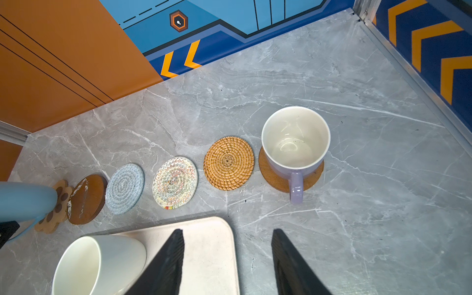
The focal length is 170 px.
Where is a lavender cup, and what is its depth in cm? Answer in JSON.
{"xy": [296, 143], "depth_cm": 28.8}
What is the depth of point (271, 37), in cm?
46.8
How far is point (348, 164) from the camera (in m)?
0.28
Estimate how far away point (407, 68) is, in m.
0.36
